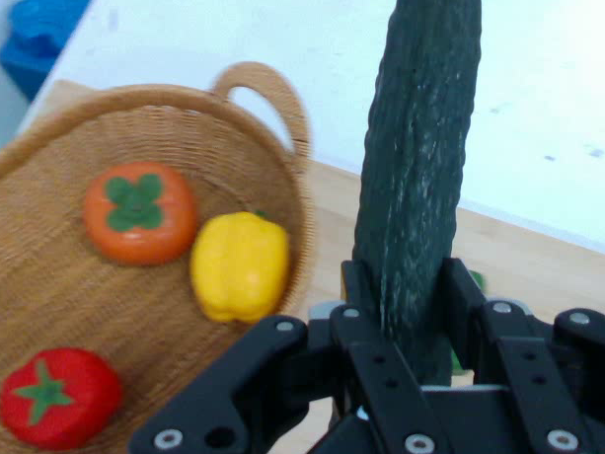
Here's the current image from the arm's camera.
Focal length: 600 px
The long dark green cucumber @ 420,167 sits 176 millimeters from the camera.
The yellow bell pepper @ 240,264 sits 444 millimeters from the camera.
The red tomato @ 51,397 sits 418 millimeters from the camera.
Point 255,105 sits 601 millimeters from the camera.
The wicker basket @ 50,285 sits 516 millimeters from the camera.
